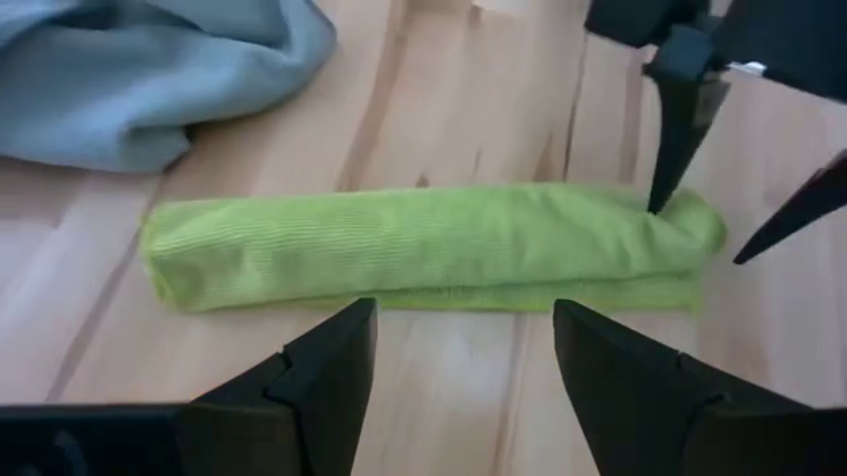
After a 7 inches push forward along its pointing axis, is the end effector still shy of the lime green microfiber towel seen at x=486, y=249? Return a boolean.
False

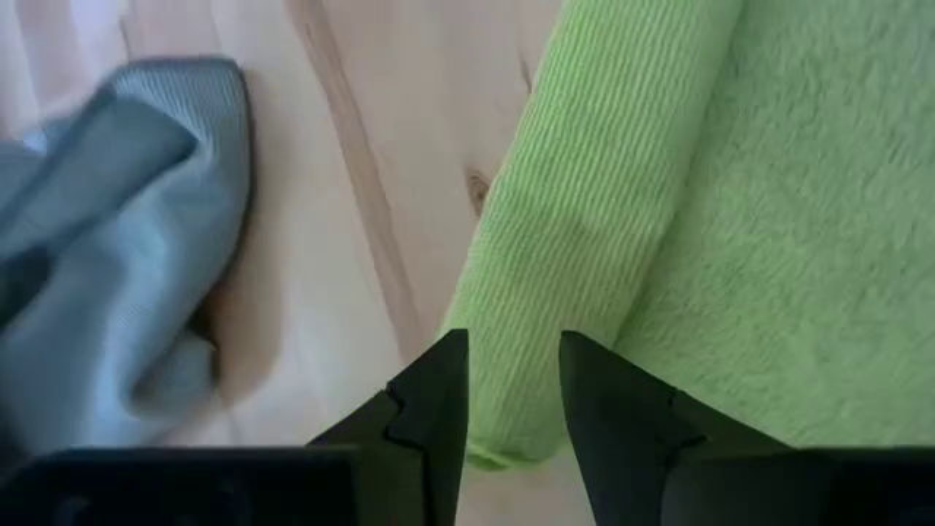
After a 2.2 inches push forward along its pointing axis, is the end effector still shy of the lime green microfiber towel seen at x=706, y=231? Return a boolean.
False

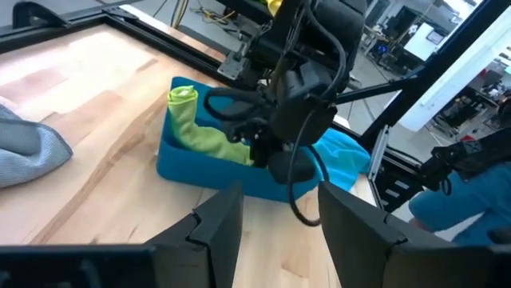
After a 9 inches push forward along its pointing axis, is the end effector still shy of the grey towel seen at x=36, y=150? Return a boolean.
False

